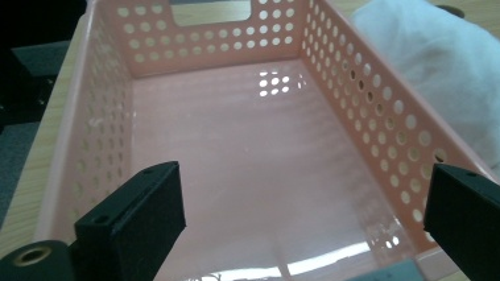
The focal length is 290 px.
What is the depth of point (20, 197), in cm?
21.8
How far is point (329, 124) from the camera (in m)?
0.277
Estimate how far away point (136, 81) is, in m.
0.306
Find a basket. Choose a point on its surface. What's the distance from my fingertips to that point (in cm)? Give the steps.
Where the fingertips would meet: at (304, 177), depth ≈ 11.4 cm
Basket: at (261, 98), depth ≈ 29.9 cm
Forward = object depth − fingertip depth = 29.9 − 11.4 = 18.5 cm
Right of the fingertips ≈ -2.8 cm
Down from the fingertips ≈ -7.0 cm
Straight-line distance = √(forward² + right² + down²) = √(18.5² + (-2.8)² + (-7.0)²) = 20.0 cm
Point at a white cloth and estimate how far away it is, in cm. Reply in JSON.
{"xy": [492, 95], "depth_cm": 19.7}
